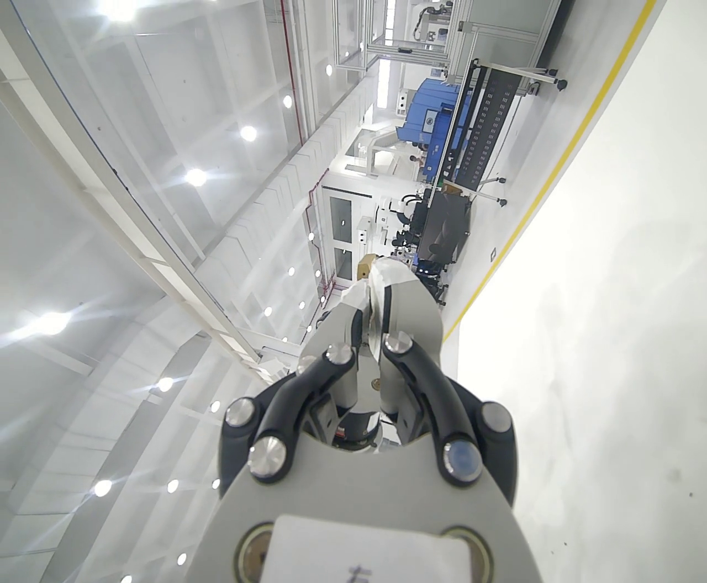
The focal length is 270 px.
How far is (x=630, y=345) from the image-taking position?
0.214 metres

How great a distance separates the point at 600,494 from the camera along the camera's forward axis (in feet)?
0.663

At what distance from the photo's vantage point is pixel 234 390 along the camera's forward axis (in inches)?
244.70

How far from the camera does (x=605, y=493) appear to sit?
0.196m

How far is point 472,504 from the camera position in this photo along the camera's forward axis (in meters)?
0.057

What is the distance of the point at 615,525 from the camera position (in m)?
0.177

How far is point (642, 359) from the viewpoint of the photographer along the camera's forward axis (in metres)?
0.200

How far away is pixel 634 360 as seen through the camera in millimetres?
206
